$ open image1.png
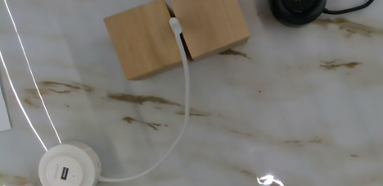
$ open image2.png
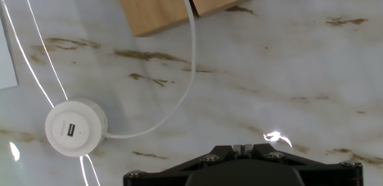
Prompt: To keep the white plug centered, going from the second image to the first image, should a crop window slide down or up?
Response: down

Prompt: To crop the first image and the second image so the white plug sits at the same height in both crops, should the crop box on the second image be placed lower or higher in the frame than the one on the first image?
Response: higher

